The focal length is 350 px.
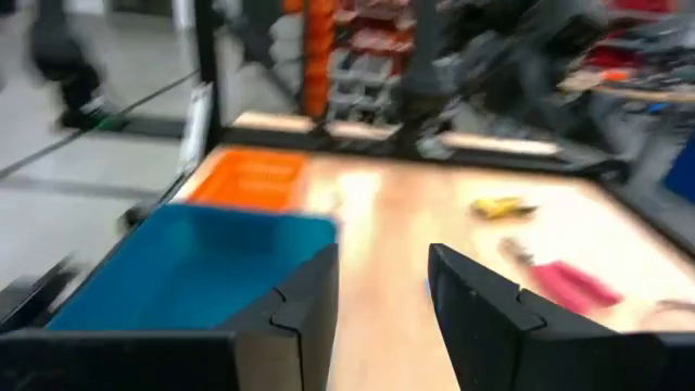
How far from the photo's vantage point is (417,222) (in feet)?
1.640

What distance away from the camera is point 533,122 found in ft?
0.941

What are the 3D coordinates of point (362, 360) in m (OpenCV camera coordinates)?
(0.011, 0.141, 0.304)

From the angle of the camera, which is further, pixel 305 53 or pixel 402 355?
pixel 305 53

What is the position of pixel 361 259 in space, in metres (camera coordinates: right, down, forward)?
(0.014, 0.073, 0.418)

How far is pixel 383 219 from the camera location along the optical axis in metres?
0.496

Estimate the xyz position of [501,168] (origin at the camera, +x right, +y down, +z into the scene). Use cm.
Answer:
(29.7, -5.6, 68.5)

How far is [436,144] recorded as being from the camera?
2.277 ft

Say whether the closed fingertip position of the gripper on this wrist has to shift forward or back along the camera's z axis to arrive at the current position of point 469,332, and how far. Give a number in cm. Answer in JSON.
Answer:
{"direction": "back", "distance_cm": 3.1}

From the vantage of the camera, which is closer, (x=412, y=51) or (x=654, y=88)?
(x=412, y=51)

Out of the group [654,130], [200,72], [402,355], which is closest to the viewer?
[402,355]

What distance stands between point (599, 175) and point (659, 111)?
2857 mm

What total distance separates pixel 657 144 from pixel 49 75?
138.84 inches

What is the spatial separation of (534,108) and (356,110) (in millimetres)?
2232

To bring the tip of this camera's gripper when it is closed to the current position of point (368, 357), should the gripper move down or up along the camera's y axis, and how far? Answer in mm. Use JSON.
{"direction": "down", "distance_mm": 122}

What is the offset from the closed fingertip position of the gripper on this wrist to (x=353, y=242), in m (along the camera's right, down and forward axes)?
(-0.005, 0.038, 0.336)

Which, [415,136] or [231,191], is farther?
[415,136]

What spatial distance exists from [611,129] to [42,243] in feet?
6.183

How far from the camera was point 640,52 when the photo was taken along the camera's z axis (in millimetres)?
3197

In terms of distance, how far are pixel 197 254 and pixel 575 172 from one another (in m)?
0.697

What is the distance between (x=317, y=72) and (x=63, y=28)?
205.8 centimetres

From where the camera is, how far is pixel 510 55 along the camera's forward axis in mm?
292

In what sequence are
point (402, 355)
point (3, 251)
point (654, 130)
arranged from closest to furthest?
point (402, 355), point (3, 251), point (654, 130)

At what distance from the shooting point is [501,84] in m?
0.306

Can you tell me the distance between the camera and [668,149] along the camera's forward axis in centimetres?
288.4

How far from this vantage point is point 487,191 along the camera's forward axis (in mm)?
602

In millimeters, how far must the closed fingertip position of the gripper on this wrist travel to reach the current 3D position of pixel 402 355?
241
